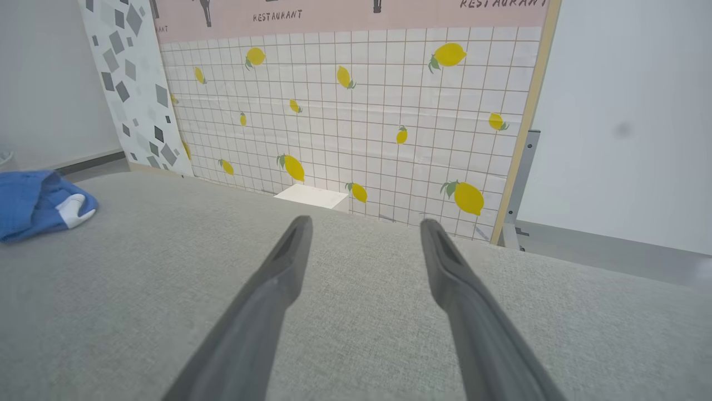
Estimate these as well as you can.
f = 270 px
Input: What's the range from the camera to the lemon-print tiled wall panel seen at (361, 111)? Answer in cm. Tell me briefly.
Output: Somewhere near 79.2 centimetres.
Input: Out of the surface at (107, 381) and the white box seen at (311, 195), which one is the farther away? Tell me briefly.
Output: Looks like the white box seen at (311, 195).
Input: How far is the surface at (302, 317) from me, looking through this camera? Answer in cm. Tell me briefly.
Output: Looks like 19.6 centimetres.
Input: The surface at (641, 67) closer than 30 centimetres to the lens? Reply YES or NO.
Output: NO.
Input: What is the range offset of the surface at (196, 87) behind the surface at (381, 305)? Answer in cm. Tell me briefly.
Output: 81.1 centimetres farther.
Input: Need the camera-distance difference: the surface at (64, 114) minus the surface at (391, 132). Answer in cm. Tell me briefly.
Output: Close to 67.7 centimetres.
